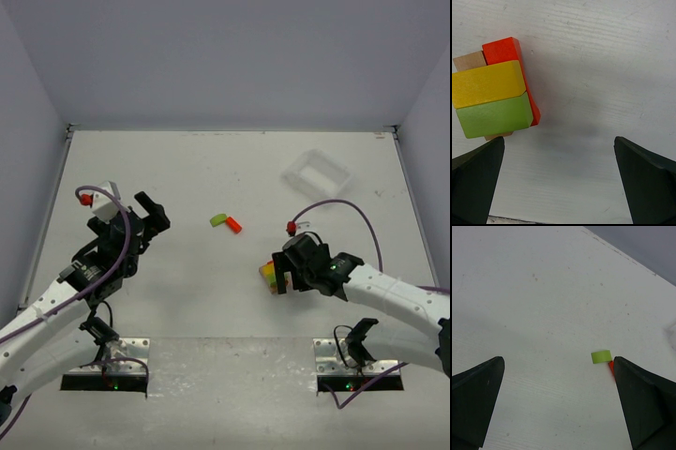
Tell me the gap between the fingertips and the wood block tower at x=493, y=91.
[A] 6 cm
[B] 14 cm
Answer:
A
